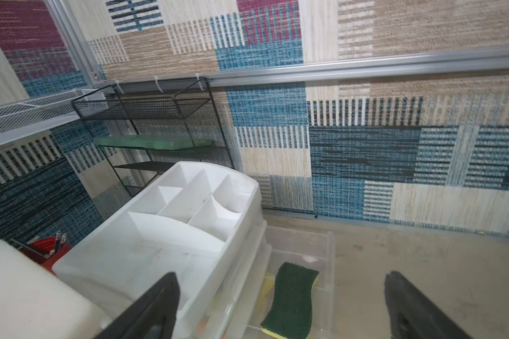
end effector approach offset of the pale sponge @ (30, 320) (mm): 25
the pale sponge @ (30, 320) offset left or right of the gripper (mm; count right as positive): -166
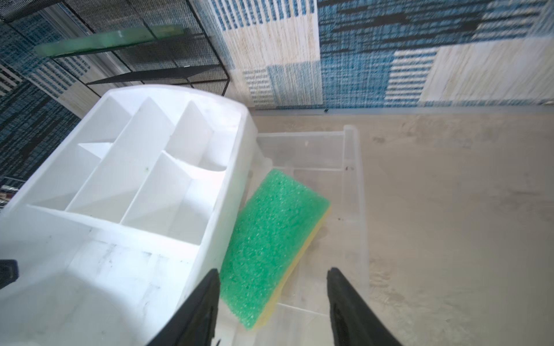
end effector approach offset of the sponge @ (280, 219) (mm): 85
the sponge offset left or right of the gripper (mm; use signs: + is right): 5
